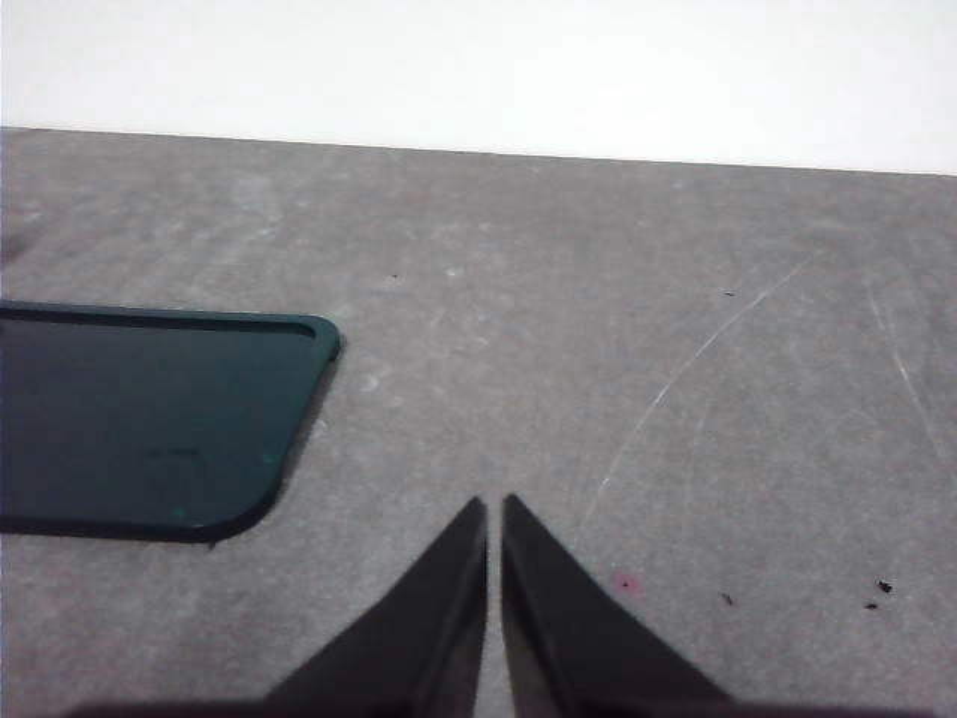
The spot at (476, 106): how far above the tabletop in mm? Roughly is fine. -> 46 mm
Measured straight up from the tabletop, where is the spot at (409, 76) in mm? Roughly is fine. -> 70 mm
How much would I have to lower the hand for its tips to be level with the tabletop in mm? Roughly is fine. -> 115 mm
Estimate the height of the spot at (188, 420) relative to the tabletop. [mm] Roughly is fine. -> 0 mm
